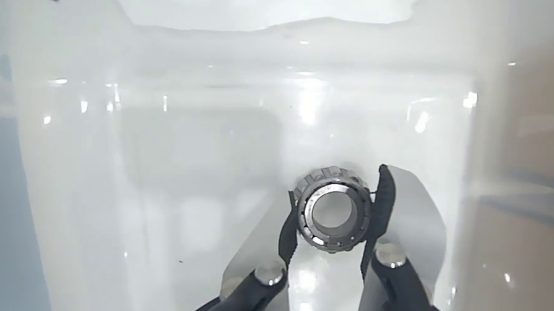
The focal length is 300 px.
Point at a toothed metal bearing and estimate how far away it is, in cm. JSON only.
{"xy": [333, 200], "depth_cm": 12.7}
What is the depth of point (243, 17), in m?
0.124
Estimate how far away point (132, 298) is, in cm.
14.4
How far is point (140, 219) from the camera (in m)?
0.136
